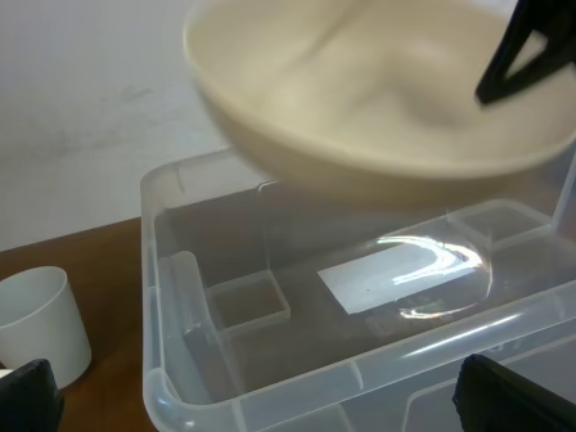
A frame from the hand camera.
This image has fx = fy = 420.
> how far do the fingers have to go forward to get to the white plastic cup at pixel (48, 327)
17.5 centimeters
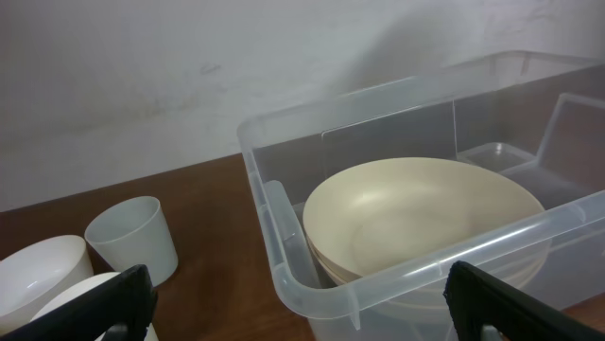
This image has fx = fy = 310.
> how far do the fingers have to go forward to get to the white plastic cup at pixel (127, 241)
16.4 centimeters
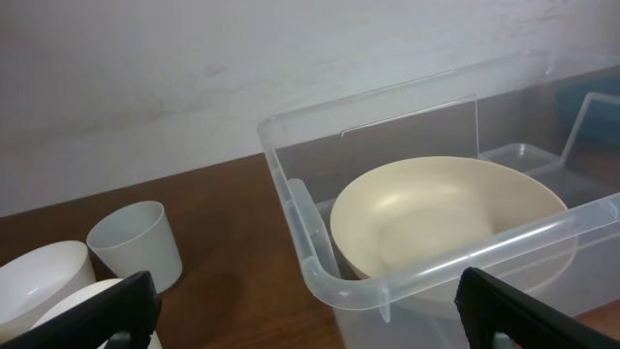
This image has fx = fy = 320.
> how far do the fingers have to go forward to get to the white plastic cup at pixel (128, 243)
16.3 centimeters
